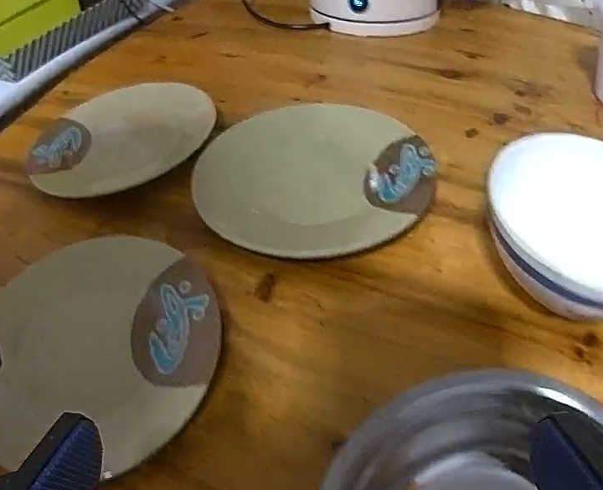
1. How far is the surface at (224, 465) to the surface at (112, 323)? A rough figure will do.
0.10 m
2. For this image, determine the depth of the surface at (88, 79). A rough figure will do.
0.49 m
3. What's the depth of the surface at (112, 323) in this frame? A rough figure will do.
0.26 m
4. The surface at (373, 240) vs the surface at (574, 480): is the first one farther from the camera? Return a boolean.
true
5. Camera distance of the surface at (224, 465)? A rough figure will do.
0.21 m
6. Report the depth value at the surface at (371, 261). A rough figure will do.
0.28 m
